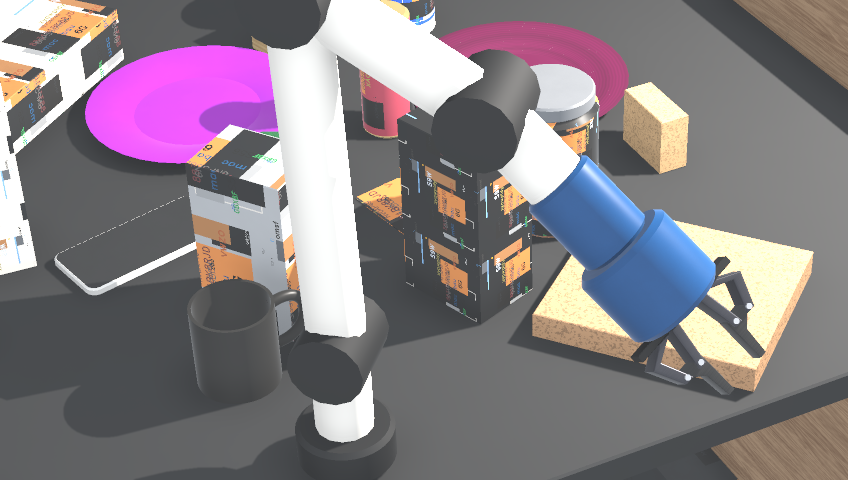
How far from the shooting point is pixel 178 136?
1.924 meters

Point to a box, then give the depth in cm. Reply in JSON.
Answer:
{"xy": [460, 227], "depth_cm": 161.8}

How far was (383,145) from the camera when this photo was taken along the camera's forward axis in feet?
6.242

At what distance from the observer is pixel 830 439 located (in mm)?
2192

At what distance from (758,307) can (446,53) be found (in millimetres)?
467

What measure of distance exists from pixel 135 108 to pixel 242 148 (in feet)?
1.286

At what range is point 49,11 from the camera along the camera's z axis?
2.026m

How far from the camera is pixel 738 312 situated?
1.360 meters

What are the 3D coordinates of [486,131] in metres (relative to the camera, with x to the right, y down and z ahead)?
(0.043, -0.074, 1.294)

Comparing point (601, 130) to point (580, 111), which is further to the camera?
point (601, 130)

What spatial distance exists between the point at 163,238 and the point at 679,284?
0.625 m

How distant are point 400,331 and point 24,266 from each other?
1.204 ft

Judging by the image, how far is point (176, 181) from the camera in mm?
1865

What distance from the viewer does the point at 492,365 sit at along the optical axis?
1617mm

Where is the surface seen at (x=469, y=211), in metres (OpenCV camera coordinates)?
(0.039, -0.024, 1.599)

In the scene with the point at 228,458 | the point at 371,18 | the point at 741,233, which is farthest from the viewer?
the point at 741,233

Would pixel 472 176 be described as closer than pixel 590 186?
No

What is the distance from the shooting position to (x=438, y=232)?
5.395 feet
